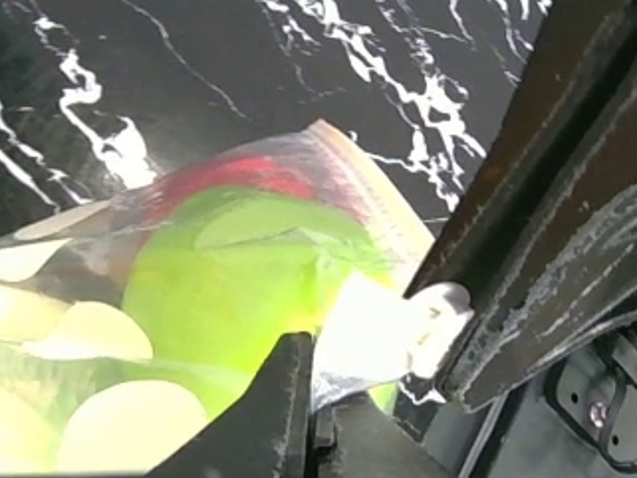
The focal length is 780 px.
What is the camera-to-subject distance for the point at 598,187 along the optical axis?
103 mm

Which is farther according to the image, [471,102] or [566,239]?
[471,102]

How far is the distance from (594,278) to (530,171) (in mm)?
21

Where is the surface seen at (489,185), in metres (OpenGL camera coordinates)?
(0.026, 0.008, -0.117)

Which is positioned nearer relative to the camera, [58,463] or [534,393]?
[58,463]

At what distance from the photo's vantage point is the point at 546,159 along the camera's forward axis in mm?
110

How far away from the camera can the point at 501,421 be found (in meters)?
0.42

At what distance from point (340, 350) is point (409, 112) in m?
0.31

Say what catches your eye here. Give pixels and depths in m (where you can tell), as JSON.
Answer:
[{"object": "apple", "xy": [235, 286], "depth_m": 0.168}, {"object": "red fruit", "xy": [235, 171]}]

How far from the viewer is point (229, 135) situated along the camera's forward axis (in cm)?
36.1

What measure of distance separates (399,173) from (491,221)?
0.30m

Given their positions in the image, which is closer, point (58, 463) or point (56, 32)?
point (58, 463)

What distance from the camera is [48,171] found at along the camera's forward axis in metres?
0.31

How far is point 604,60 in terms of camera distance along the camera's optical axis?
102 mm

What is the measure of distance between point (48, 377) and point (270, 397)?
0.07m

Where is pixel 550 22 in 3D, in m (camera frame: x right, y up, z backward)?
(0.032, 0.030, -0.108)

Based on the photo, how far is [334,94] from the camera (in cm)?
40.0

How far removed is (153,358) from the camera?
16.2 cm
